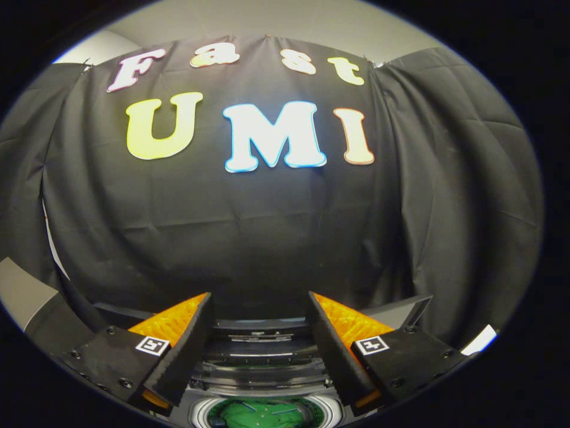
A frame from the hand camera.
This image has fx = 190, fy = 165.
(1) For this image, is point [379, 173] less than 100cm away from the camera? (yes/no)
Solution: yes
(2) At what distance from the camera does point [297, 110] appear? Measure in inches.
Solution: Close to 25.9in.
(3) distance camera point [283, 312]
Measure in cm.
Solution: 74.5cm or so.
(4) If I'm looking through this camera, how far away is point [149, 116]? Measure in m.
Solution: Point [149, 116] sits about 0.532m away.
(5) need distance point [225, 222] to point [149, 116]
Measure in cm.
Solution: It's about 58.8cm.
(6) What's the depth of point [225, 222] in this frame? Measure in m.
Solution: 0.647m.
